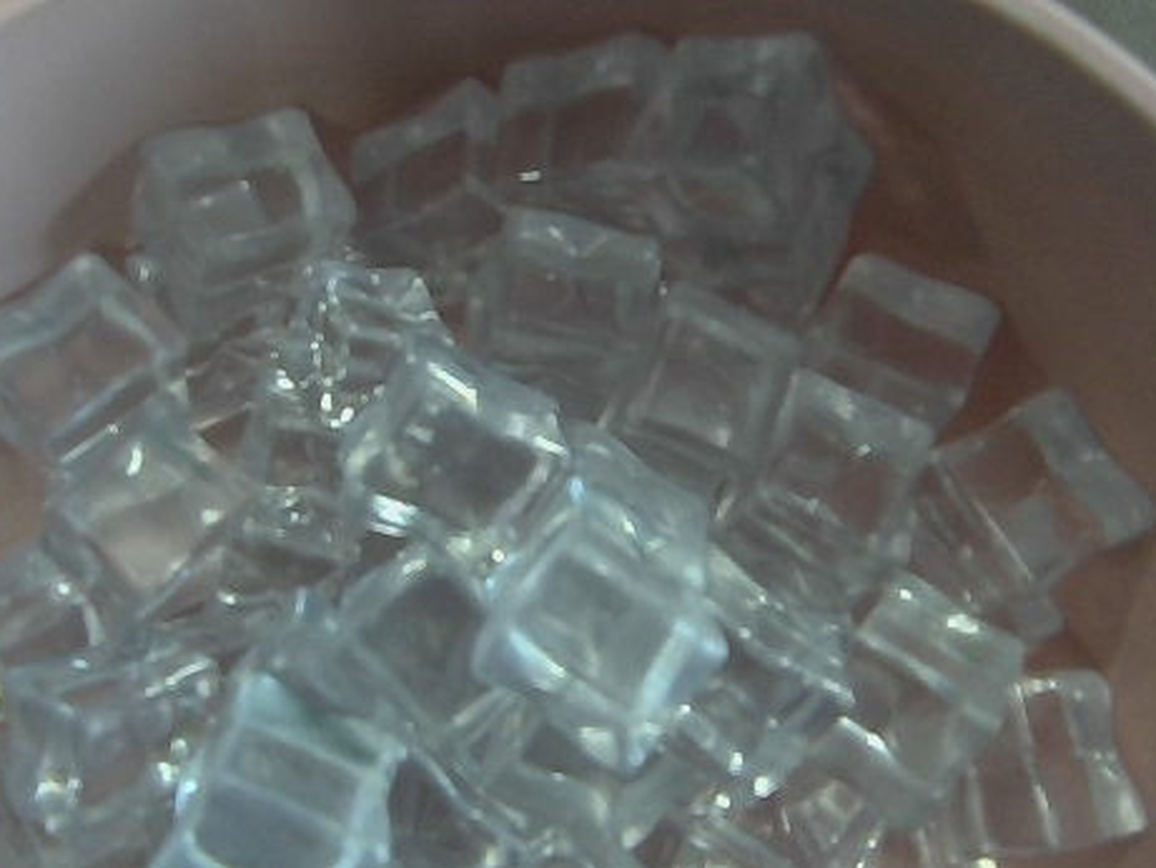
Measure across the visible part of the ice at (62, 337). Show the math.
True size ≈ 2.2 cm
Edge pixels: (36, 287), (108, 425)
Size in pixels = sqrt((108 - 36)^2 + (425 - 287)^2) = 156 px
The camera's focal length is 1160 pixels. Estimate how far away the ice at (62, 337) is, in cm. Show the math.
Depth = focal length * true size / size in pixels = 1160 * 2.2 / 156 = 16.4 cm
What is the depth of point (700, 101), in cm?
14.4
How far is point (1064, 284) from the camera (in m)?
0.147
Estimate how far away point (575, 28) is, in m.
0.146
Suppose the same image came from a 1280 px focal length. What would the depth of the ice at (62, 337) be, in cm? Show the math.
Depth = focal length * true size / size in pixels = 1280 * 2.2 / 156 = 18.1 cm
